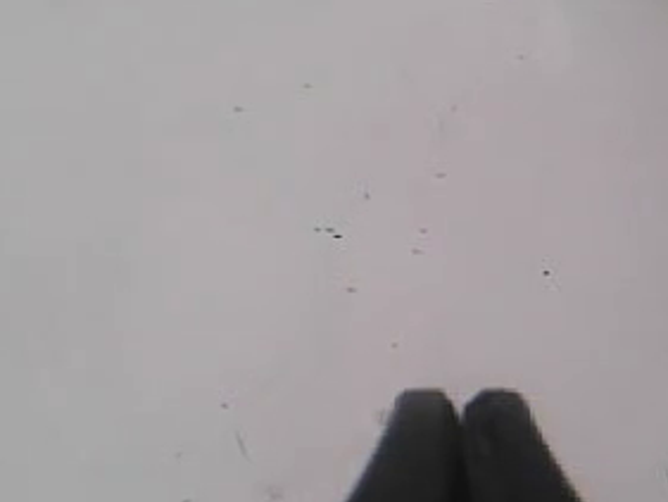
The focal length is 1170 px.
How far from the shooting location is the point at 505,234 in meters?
0.35

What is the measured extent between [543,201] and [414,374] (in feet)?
0.28

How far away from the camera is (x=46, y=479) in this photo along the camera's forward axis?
32.0cm

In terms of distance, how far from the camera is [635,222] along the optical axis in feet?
1.13

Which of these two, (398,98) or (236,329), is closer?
(236,329)

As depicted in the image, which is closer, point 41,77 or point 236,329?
point 236,329

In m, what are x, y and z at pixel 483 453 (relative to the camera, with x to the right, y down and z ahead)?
(0.013, 0.017, 0.101)

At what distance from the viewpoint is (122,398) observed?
0.34 metres

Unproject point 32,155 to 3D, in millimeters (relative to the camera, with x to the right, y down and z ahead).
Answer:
(-107, -34, 429)

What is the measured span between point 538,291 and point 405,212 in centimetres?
5.6

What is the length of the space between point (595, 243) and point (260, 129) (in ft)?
0.43

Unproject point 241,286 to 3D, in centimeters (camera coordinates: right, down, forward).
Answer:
(-2.8, 1.1, 35.9)

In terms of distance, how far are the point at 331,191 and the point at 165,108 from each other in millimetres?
88

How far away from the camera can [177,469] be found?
31.3 cm

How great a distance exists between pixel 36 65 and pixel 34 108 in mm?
28

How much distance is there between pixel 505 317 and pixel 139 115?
0.17m

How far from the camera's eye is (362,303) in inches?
13.53

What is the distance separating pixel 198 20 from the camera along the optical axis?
0.47 metres

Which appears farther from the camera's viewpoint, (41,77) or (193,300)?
(41,77)

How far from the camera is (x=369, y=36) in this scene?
1.454 ft

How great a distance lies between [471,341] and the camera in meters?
0.33
